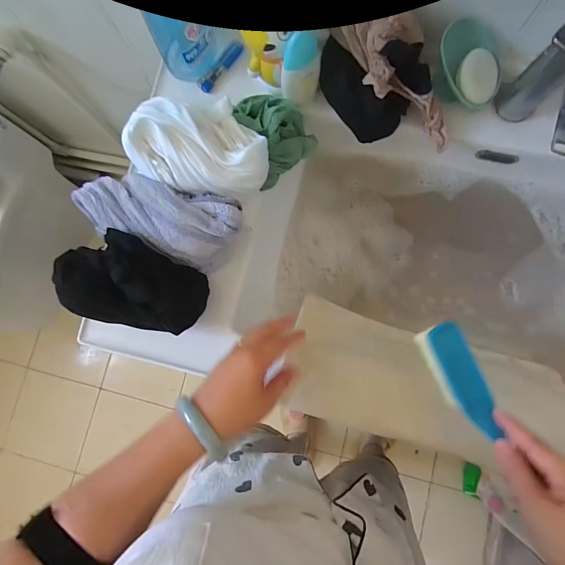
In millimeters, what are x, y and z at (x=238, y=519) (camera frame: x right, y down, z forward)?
(-33, 178, 256)

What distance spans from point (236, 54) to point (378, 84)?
0.727 ft

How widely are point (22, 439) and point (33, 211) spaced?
33.74 inches

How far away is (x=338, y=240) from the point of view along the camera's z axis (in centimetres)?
52.4

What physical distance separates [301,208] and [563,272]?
1.278 ft

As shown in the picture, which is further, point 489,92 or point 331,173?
point 331,173

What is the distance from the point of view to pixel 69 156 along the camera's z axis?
1.184 m

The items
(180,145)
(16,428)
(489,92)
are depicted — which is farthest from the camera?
(16,428)

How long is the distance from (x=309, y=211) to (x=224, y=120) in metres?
0.184

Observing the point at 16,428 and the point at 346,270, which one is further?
the point at 16,428

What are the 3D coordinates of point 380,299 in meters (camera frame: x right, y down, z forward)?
(0.145, 0.025, 0.508)

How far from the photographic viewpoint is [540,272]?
1.626 ft

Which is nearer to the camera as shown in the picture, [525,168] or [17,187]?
[525,168]

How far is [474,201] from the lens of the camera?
505 mm

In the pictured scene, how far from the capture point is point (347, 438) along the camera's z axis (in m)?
1.160

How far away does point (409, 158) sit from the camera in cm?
54.3

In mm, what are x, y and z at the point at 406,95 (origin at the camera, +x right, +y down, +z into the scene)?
(151, -228, 416)

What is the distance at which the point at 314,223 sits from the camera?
1.720ft

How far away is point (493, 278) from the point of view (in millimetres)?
502

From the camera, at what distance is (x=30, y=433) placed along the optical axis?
4.250 feet

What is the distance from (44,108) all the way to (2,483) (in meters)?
1.301

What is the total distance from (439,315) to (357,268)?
13.5 cm

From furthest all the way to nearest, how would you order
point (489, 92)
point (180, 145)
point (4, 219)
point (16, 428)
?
point (16, 428)
point (4, 219)
point (489, 92)
point (180, 145)
